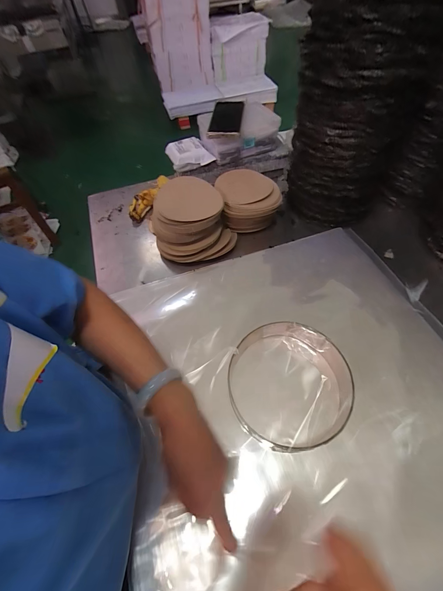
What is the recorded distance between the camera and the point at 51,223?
5.425 ft

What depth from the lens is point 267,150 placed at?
64.9 cm

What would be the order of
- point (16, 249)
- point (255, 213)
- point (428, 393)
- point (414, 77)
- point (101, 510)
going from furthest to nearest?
point (255, 213) > point (428, 393) > point (414, 77) > point (16, 249) > point (101, 510)

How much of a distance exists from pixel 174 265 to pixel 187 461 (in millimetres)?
387

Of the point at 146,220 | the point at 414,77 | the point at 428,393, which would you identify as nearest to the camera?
the point at 414,77

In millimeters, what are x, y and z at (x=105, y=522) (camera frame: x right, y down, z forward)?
(-112, 220, 247)

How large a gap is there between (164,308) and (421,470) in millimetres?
509

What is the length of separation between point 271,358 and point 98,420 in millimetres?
288

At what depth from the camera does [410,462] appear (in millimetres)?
408

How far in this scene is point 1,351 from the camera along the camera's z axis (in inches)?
7.74

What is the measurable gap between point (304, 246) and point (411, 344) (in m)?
0.28

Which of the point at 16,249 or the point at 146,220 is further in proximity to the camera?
the point at 146,220

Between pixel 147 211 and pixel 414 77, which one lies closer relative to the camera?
pixel 414 77

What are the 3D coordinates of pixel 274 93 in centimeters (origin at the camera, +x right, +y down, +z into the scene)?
(41.9, -161.1, 203.4)

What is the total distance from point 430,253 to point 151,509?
28.24 inches

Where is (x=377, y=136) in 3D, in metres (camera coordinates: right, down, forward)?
(0.274, -0.279, 0.448)

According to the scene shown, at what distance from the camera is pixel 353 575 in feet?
0.49

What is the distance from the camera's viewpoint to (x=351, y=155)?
47.0 cm

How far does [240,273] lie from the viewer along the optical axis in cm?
56.0

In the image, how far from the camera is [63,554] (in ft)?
0.63

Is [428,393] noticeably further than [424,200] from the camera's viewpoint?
No

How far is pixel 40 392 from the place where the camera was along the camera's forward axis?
0.21 metres

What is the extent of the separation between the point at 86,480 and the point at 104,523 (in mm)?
58
